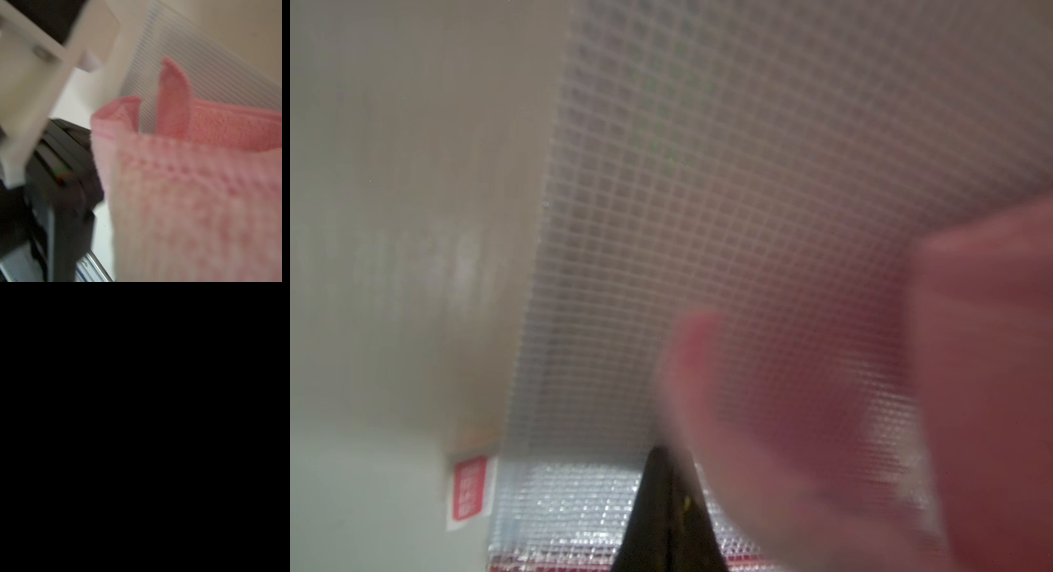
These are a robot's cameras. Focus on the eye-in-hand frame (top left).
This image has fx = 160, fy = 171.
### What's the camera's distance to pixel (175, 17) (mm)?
The camera is 108 millimeters from pixel (175, 17).

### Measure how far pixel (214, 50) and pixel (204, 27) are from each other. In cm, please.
Straight line: 1.6 centimeters.

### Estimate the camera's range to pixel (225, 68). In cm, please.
Estimated at 10.3 centimeters.

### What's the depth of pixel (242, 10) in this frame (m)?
The camera is 0.091 meters from pixel (242, 10).

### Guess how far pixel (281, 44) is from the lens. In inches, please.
3.4 inches.

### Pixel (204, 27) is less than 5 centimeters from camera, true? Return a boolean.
False

